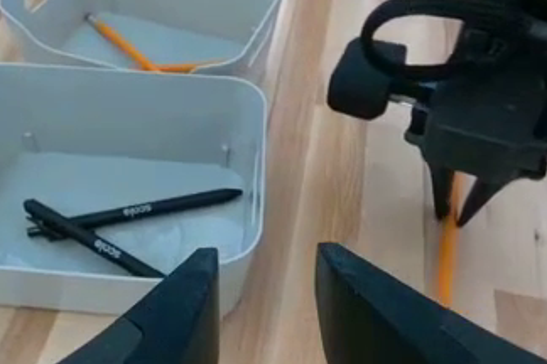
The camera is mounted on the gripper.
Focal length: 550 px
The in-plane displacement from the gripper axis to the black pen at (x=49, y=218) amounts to 11.7 centimeters left and 9.2 centimeters down.
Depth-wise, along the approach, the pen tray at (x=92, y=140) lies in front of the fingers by 28.6 centimeters.
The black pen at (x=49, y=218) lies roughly 26.9 centimeters from the fingertips.
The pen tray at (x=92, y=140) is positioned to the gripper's left.
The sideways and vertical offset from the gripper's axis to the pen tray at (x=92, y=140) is 10.1 centimeters left and 5.8 centimeters down.
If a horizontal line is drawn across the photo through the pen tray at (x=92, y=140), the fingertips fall below it.
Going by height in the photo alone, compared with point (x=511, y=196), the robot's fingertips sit lower.
